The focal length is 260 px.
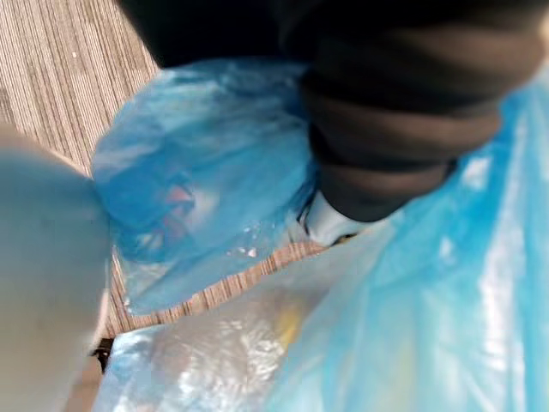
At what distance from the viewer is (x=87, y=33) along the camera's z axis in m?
0.505

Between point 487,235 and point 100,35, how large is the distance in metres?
0.710

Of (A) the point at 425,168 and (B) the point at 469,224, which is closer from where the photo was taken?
(A) the point at 425,168

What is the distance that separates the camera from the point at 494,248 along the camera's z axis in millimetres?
103

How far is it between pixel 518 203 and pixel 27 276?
0.483ft

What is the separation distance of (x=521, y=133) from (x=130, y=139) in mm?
121

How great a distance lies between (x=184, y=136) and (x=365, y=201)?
0.053m

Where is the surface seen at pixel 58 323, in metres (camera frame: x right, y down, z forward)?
(-0.060, 0.030, 0.069)

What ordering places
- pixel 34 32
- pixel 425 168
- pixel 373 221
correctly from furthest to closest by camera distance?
pixel 34 32
pixel 373 221
pixel 425 168

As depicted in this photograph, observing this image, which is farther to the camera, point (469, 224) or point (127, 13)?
point (469, 224)

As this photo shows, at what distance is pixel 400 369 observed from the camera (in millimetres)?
131

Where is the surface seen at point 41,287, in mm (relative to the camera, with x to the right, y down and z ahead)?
(-64, 20, 68)

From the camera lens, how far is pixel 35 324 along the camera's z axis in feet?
0.203

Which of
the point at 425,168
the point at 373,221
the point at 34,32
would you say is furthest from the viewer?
the point at 34,32

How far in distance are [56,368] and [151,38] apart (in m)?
0.097

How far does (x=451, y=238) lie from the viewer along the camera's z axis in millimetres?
102

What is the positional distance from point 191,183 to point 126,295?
7.2cm

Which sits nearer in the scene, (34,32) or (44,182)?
(44,182)

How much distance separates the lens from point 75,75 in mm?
492

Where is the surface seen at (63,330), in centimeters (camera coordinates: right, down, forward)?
(-6.1, 3.3, 7.1)

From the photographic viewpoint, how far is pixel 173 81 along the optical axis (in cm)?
7.8

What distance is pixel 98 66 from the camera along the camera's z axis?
1.671ft

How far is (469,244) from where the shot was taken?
0.104 meters
